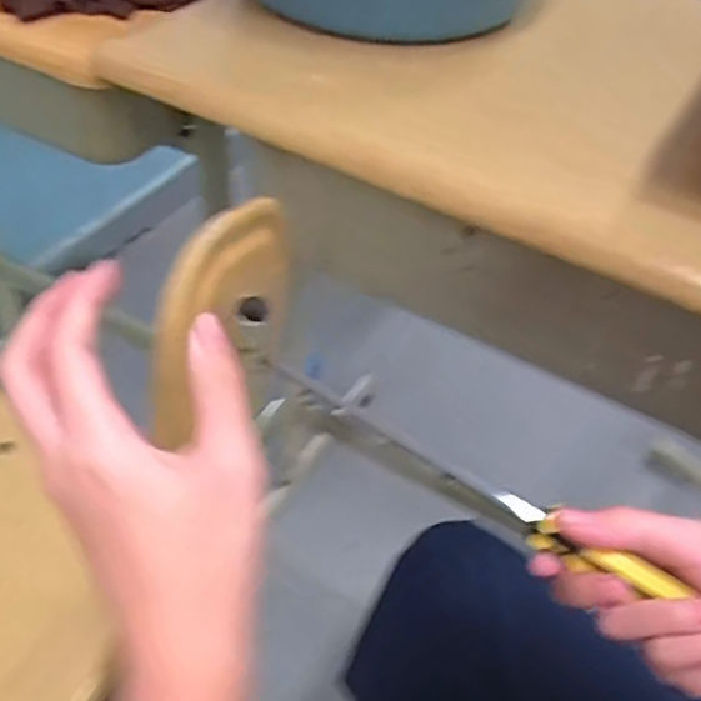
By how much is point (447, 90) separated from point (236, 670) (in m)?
0.379

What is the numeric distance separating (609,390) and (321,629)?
686 millimetres

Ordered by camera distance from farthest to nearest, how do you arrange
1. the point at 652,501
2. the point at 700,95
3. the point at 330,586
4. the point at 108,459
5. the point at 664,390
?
the point at 652,501
the point at 330,586
the point at 664,390
the point at 700,95
the point at 108,459

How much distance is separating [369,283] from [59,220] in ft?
3.423

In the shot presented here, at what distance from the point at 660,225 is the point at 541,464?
883 millimetres

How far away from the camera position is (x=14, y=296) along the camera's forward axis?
117.1 centimetres

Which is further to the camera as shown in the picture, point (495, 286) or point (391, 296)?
point (391, 296)

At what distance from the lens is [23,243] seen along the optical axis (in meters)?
1.402

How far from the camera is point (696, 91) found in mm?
438

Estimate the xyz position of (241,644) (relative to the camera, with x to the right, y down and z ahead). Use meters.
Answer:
(-0.035, 0.095, 0.238)

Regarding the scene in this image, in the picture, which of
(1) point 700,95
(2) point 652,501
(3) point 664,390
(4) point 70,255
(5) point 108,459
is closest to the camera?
(5) point 108,459

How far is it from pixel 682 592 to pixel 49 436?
0.819 ft

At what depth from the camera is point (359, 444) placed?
0.965 m

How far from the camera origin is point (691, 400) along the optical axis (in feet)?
1.575

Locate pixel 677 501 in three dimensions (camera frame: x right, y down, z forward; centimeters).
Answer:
(52.5, 24.3, 119.3)

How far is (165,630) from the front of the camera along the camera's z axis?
23.7cm

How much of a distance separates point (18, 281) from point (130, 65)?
790 millimetres

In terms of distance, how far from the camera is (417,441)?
4.201ft

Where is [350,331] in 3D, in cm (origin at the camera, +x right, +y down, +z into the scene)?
(0.0, -3.0, 118.1)

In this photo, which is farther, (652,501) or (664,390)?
(652,501)

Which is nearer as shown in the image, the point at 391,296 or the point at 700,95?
the point at 700,95

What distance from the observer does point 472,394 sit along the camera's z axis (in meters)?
1.193

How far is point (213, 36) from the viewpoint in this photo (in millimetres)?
493
